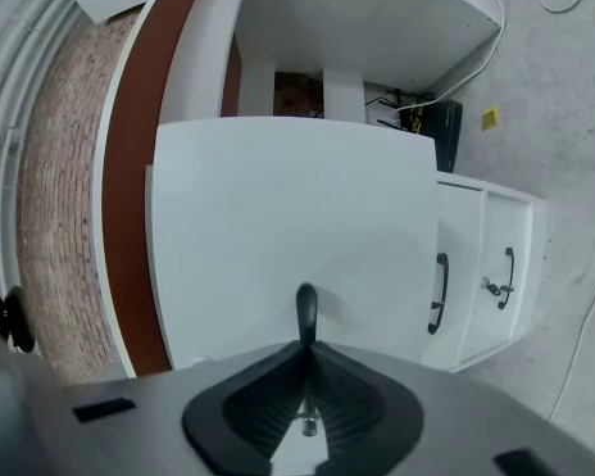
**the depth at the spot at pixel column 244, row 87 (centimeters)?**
52.9 centimeters

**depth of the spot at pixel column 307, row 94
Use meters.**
0.658 meters

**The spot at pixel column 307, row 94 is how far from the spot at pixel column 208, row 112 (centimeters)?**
63.6 centimeters

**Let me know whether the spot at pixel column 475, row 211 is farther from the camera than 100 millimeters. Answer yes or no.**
yes

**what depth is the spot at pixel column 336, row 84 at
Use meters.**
0.548 meters

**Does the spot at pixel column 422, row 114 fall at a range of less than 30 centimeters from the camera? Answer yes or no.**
no

